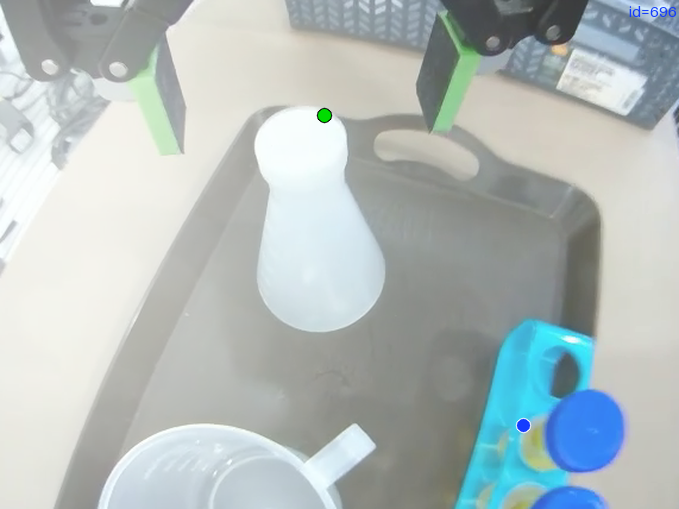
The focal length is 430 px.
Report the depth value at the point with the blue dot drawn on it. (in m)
0.193

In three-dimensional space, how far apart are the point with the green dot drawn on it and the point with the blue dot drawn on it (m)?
0.176

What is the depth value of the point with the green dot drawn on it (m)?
0.173

